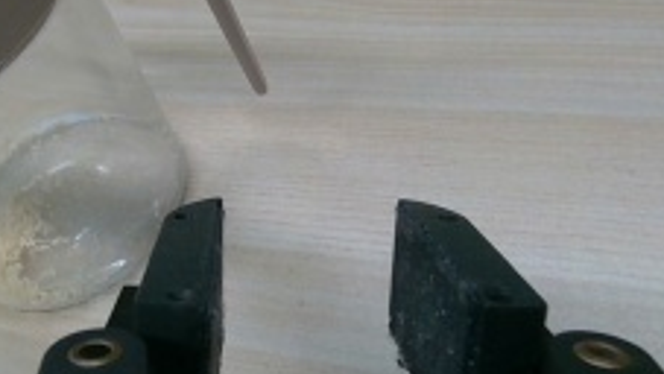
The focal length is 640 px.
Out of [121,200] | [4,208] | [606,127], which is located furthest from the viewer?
[606,127]

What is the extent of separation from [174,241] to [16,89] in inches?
2.36

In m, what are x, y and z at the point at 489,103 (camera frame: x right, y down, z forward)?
(0.045, -0.024, 0.191)

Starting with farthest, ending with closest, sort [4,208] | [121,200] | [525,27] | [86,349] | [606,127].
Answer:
[525,27] → [606,127] → [121,200] → [4,208] → [86,349]

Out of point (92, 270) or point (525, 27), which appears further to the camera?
point (525, 27)

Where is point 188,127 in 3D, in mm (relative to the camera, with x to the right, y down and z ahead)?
(-47, -20, 206)

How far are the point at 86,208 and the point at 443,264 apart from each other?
100 millimetres

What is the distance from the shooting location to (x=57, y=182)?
14.1 centimetres

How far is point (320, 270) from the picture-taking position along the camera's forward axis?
0.168m

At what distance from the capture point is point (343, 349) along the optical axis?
0.154 m

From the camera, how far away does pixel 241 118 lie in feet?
0.670

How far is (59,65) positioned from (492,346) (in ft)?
0.342

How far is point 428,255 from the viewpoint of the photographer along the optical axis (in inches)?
3.53

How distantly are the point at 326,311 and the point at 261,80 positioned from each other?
2.57 inches

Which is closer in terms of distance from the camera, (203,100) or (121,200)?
(121,200)

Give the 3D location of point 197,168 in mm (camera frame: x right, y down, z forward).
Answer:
(-42, -6, 195)

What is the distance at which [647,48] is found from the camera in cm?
19.3

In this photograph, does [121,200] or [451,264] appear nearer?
[451,264]

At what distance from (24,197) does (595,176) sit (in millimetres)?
141

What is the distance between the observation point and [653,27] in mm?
197

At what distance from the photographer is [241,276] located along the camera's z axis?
17.0 cm

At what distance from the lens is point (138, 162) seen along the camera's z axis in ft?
0.529
